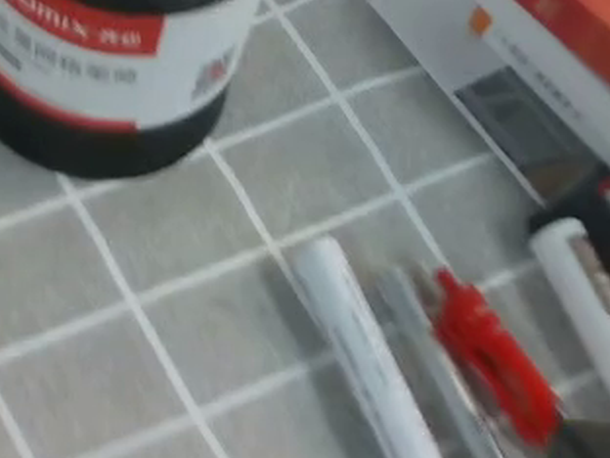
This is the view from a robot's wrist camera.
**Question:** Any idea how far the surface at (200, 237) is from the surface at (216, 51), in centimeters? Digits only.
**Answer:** 6.1

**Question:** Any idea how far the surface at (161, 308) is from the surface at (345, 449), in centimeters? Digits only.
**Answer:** 6.5

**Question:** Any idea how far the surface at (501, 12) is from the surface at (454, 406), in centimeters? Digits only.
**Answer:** 12.7

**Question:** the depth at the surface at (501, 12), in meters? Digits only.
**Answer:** 0.384

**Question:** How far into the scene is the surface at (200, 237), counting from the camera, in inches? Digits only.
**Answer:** 13.8

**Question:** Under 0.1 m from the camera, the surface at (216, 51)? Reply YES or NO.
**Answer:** NO.

